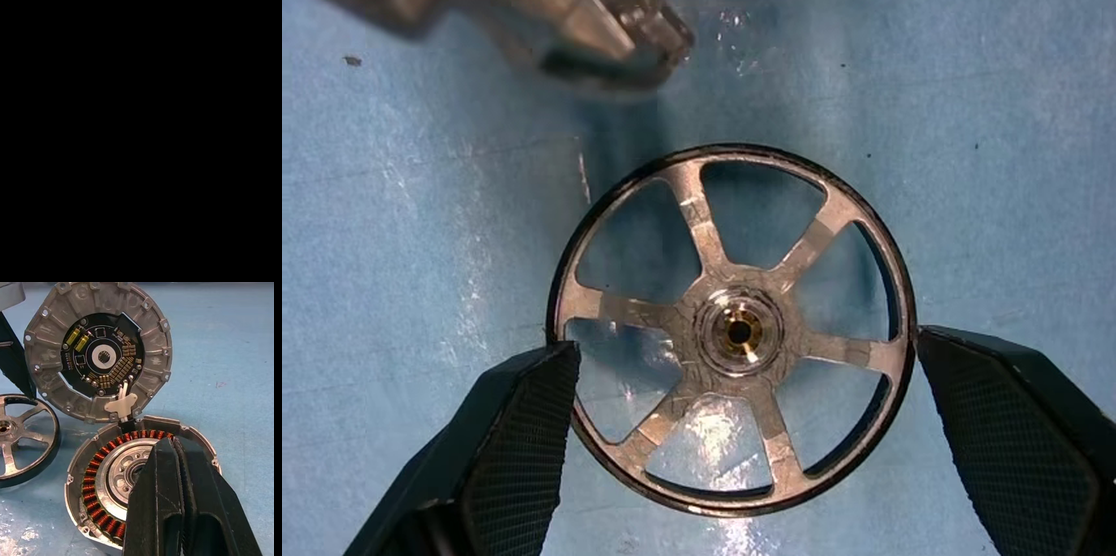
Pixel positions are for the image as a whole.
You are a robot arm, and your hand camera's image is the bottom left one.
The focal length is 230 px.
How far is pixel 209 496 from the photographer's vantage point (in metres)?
0.063

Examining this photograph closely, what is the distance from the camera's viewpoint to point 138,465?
6.14 inches

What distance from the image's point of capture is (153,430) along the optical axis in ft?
0.567

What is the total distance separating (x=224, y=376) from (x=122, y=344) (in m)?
0.149

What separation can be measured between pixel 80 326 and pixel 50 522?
0.461 feet

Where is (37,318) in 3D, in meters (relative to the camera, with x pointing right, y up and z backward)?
(-0.057, 0.058, -0.131)

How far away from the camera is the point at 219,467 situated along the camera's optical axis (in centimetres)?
13.6

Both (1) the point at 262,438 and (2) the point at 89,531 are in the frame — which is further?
(1) the point at 262,438

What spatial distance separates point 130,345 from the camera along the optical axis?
0.502 feet

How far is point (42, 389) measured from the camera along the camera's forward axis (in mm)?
148

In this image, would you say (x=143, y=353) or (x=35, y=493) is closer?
(x=143, y=353)

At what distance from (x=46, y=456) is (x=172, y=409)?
4.89 inches

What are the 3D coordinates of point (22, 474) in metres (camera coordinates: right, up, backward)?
(-0.090, -0.044, -0.179)

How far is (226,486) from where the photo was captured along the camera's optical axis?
0.220 ft

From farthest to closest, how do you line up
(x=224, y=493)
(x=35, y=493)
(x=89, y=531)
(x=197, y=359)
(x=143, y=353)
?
(x=197, y=359) > (x=35, y=493) > (x=143, y=353) > (x=89, y=531) > (x=224, y=493)

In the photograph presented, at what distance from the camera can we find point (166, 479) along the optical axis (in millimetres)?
68

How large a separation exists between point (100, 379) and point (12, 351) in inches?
2.99
